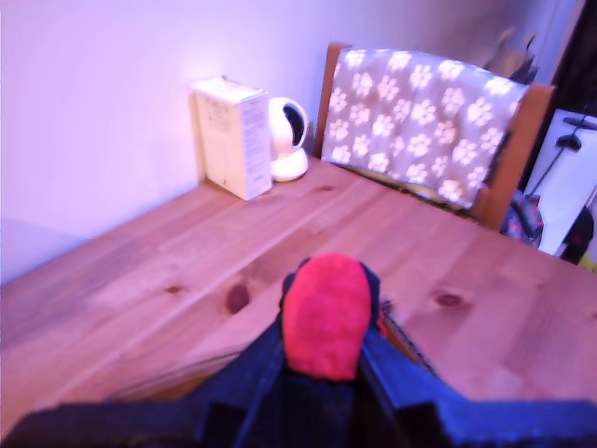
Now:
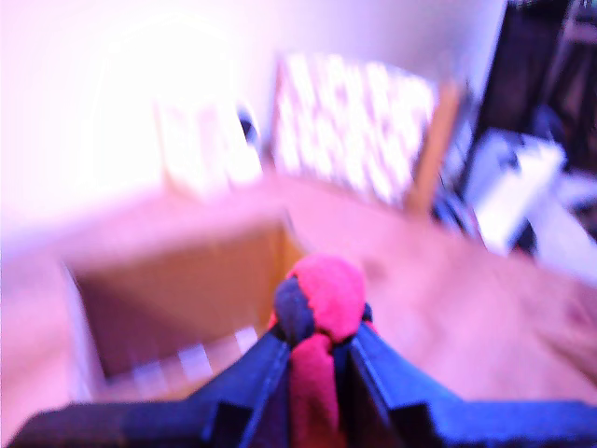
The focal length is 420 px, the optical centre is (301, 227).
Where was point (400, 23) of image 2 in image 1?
out of view
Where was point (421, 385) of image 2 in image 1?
on the gripper
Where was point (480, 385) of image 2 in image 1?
hidden
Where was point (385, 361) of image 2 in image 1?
on the gripper
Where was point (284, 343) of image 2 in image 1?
on the gripper
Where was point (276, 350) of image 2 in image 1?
on the gripper
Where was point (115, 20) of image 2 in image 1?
out of view
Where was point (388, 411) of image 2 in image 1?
on the gripper
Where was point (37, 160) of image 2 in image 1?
[24, 108]
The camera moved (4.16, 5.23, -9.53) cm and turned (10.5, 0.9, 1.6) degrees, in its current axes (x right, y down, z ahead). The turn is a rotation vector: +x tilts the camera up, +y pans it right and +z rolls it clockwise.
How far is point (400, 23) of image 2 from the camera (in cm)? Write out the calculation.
In image 1: out of view, so can't triangulate
Depth by eye ≈ 108.3 cm
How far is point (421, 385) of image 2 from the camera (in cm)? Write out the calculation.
In image 1: it moves with the camera, so can't triangulate
Depth by eye ≈ 8.2 cm
